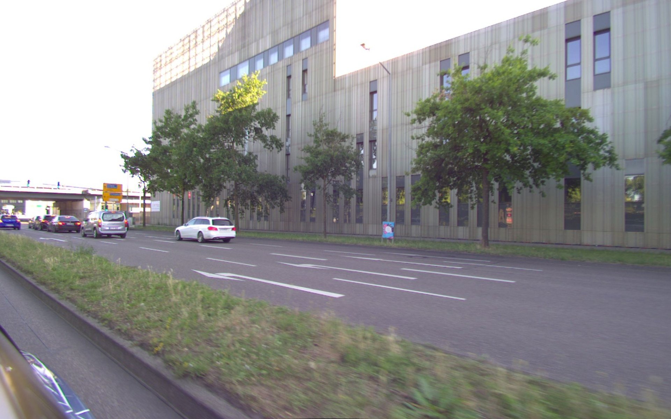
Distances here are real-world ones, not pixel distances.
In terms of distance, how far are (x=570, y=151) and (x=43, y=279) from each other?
1566cm

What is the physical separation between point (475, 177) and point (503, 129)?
9.57 metres

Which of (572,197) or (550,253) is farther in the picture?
(572,197)

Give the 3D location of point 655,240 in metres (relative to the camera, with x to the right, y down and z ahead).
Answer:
(16.00, 1.52, 17.18)

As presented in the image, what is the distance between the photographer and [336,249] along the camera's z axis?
1809cm

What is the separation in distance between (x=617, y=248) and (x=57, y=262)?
20570 millimetres

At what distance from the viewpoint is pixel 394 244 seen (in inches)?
725

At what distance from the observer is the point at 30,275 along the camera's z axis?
739 centimetres

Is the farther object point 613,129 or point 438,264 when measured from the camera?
point 613,129

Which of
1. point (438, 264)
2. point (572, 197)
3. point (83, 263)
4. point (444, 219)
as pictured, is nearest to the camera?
point (83, 263)

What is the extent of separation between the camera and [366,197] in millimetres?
28685

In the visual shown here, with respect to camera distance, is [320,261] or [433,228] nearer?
[320,261]

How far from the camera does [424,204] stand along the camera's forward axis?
2071 cm

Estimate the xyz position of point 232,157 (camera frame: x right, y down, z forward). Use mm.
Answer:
(-8094, -4045, 28734)

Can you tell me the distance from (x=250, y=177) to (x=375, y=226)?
1057 centimetres

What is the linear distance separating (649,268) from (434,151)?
9074 mm

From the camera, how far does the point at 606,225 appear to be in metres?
18.4

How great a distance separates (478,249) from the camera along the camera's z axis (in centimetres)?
1555

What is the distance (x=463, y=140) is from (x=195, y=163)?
22083 mm

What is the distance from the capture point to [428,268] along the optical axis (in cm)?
1054

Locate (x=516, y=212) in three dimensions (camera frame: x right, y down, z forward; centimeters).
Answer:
(1137, 25, 2127)

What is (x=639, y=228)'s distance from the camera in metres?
17.6

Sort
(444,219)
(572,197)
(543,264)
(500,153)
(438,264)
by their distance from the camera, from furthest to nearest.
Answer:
(444,219) > (572,197) > (500,153) > (543,264) > (438,264)
